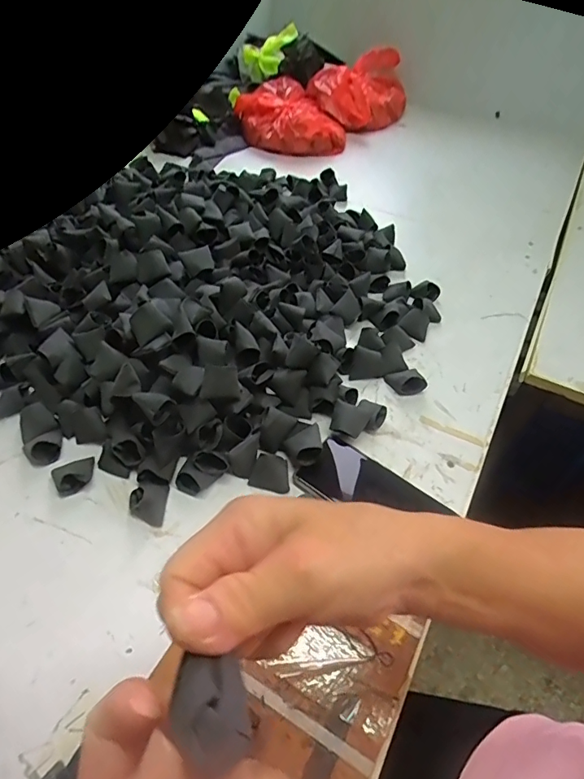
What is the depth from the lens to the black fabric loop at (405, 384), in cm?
57.7
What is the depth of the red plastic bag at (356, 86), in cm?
108.3
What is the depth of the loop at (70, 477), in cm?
49.1
